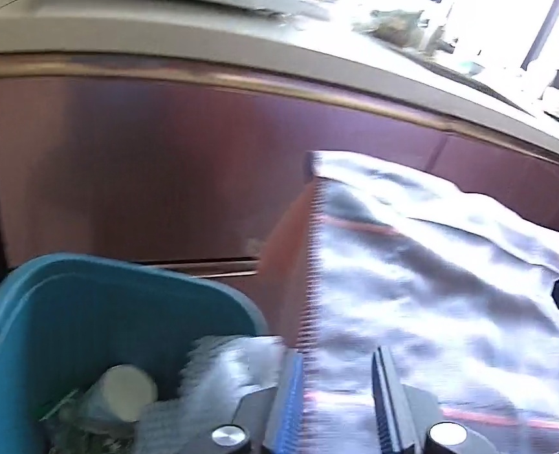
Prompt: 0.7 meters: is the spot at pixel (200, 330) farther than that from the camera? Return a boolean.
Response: false

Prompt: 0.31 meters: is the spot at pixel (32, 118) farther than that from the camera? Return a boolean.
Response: true

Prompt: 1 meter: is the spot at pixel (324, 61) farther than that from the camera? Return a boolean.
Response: false

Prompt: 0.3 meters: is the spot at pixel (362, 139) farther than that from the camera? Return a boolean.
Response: true

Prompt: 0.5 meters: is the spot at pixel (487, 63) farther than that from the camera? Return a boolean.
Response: true

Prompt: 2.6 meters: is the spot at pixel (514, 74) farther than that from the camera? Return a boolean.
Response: false

